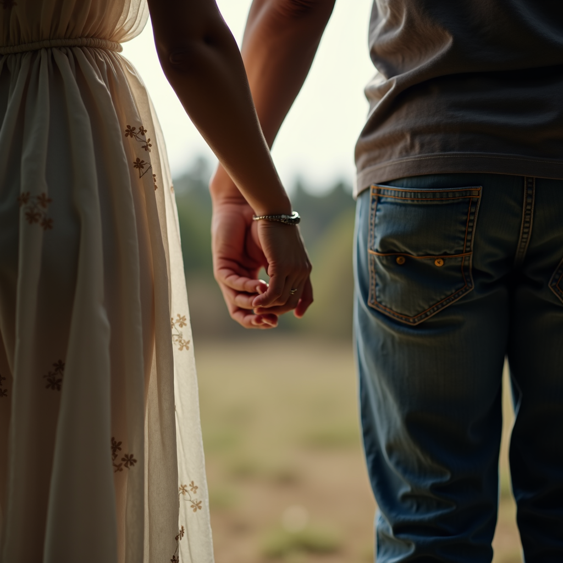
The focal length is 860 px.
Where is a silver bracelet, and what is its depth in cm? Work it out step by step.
Position in the image: (280, 218)
Edges: (252, 217), (301, 219)
Apparent size = sqrt((301 - 252)^2 + (219 - 217)^2) = 49 px
Real size ≈ 6.2 cm
Distance = focal length * real size / apparent size = 860 * 6.2 / 49 = 108.8 cm
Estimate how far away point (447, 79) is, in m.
1.050
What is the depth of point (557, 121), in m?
1.008
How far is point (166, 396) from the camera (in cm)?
99.8
